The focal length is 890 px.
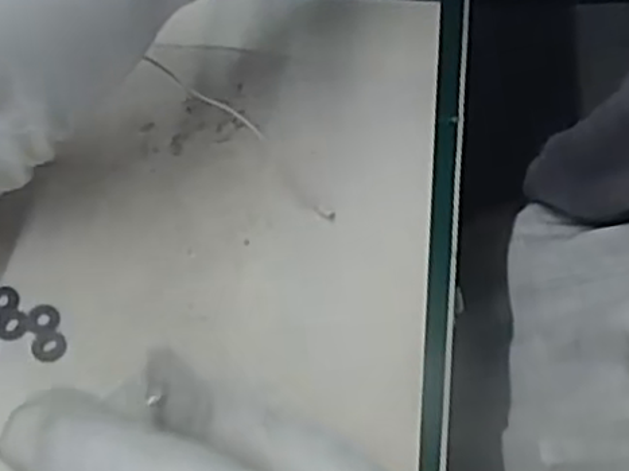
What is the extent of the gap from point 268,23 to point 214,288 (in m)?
0.127

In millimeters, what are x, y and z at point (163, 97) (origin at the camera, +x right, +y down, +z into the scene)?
(-57, -53, 336)

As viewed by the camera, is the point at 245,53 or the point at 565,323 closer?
the point at 245,53

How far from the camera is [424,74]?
1.134 ft

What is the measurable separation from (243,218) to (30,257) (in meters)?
0.074

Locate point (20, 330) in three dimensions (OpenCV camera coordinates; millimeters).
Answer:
(-95, 31, 285)

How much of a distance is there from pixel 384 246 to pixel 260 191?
0.049 metres

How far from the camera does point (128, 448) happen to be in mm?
198

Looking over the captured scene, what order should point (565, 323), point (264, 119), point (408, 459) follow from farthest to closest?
point (565, 323) > point (264, 119) > point (408, 459)

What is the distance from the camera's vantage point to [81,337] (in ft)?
0.931

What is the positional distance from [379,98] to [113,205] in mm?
107

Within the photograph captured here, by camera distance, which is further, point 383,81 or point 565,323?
point 565,323

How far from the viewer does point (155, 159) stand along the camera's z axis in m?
0.326

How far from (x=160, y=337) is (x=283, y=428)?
0.224 ft

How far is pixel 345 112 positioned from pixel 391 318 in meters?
0.091

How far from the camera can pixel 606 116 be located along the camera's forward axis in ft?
1.177

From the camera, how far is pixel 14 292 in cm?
29.2

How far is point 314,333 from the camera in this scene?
0.282m

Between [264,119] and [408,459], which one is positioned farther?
[264,119]

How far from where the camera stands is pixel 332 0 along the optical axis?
1.221ft

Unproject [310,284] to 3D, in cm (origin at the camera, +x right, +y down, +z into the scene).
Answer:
(-0.1, 1.6, 29.3)

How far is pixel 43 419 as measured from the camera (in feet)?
0.688

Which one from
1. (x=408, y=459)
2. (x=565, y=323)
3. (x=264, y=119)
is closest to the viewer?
(x=408, y=459)
